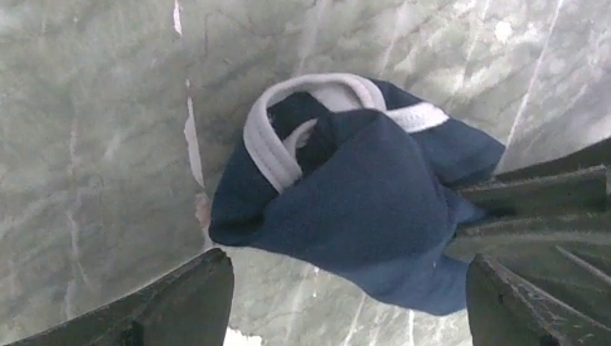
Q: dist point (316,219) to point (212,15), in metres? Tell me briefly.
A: The direct distance between point (316,219) and point (212,15) works out to 0.058 metres.
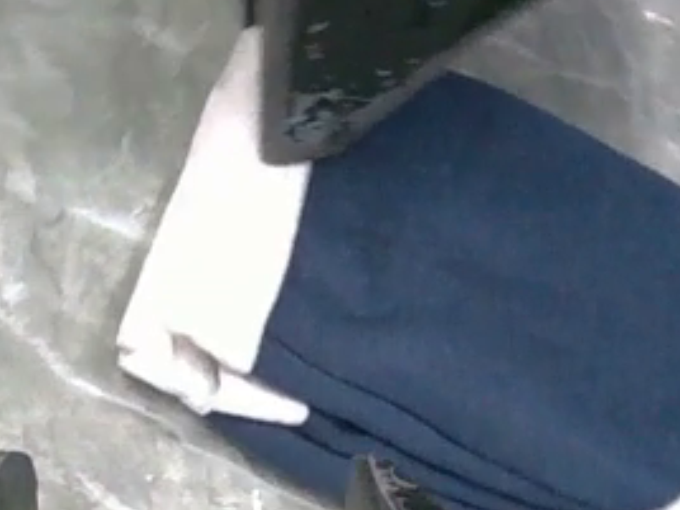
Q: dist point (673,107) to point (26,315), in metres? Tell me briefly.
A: The direct distance between point (673,107) and point (26,315) works out to 0.145 metres.
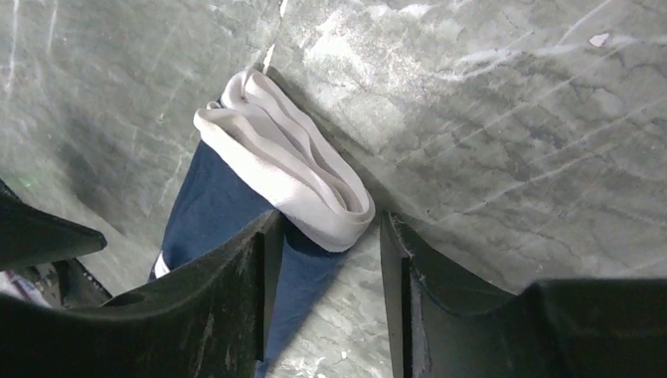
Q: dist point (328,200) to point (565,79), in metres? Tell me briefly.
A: The direct distance between point (328,200) and point (565,79) works out to 0.075 metres.
